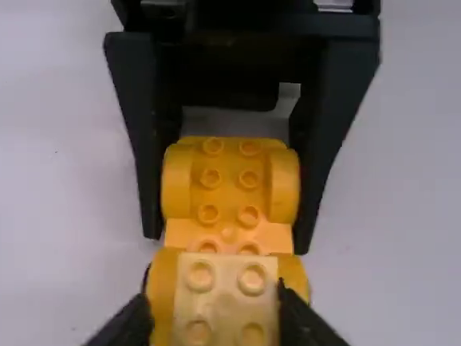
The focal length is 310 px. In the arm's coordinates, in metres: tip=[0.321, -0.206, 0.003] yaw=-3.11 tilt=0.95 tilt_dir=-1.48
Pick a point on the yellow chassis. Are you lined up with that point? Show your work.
Yellow chassis: pixel (227, 194)
Where the gripper would land if lowered straight down: (214, 307)
Gap right in the picture ≈ 0.004 m
Gap up in the picture ≈ 0.045 m
Picture right, in the arm's axes = (cos(yaw), sin(yaw)) = (cos(-3.11), sin(-3.11)) = (-1.000, -0.032)
Picture up, in the arm's axes = (-sin(yaw), cos(yaw)) = (0.032, -1.000)
Move = gap right · picture right + gap up · picture up = 0.004 · (-1.000, -0.032) + 0.045 · (0.032, -1.000) = (-0.003, -0.045) m
Goal = tip + move = (0.321, -0.206) + (-0.003, -0.045) = (0.318, -0.251) m
Length of the move = √((-0.003)² + (-0.045)²) = 0.045 m
Lined up (within 0.02 m)? 0.045 ≥ 0.02, so no
